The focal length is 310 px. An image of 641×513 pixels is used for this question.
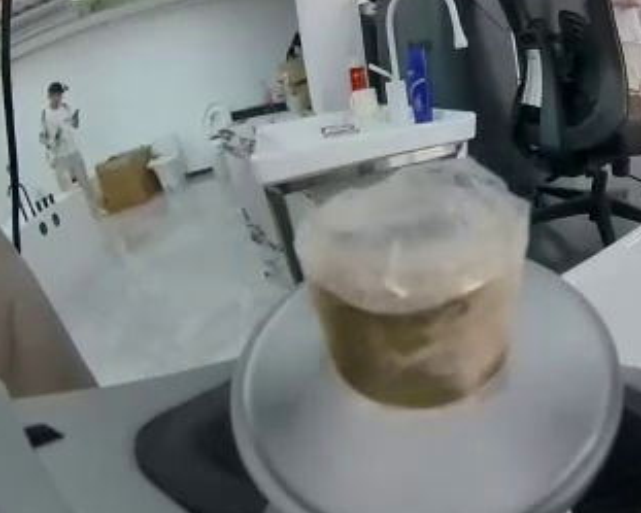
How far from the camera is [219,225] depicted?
9.525 ft

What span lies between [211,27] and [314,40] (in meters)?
4.07

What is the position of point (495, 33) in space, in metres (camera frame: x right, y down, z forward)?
(0.585, -0.801, 0.811)

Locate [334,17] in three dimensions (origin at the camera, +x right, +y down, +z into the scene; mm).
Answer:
(1, -1022, 1133)

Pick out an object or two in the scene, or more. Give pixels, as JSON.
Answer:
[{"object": "bottle", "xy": [421, 361]}]

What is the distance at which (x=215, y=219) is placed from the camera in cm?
306.0

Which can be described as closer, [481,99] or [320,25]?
[481,99]

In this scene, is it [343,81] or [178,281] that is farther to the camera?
[178,281]

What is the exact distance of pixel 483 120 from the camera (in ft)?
3.13

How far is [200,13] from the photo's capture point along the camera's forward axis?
388.0cm

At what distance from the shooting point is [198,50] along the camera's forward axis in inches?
162.84

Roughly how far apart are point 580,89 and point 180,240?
3027 millimetres

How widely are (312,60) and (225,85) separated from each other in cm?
387.4

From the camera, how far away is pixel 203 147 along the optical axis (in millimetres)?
4793

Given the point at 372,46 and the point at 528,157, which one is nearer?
the point at 528,157

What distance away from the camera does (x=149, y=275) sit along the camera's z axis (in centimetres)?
246.1

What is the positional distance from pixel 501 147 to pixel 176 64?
16.167ft

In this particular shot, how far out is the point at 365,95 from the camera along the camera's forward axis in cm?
101.8
